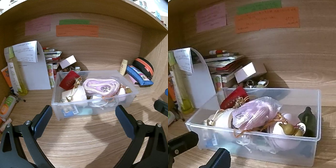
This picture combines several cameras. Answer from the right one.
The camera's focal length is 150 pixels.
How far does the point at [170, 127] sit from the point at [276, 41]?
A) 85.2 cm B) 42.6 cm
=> B) 42.6 cm
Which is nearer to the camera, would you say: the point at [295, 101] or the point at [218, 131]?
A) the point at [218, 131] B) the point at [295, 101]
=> A) the point at [218, 131]
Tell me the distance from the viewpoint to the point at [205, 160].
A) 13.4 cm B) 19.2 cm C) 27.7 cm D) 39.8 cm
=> C) 27.7 cm
